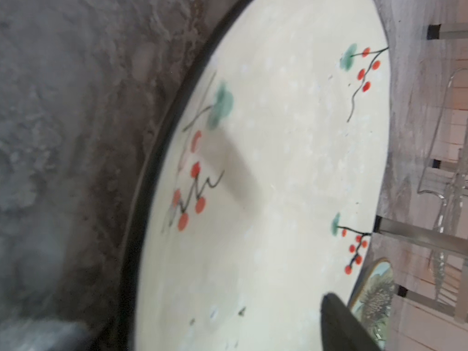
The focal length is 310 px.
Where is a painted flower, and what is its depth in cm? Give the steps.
Position in the image: (222, 107)
Edge pixels: (214, 129), (227, 90)
Apparent span = sqrt((227 - 214)^2 + (129 - 90)^2) = 41 px
Physical span ≈ 1.3 cm
Depth = focal length * physical span / apparent span = 310 * 1.3 / 41 = 9.8 cm
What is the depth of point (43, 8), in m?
0.07
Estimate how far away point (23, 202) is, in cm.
6.6
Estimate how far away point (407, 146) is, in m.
0.36
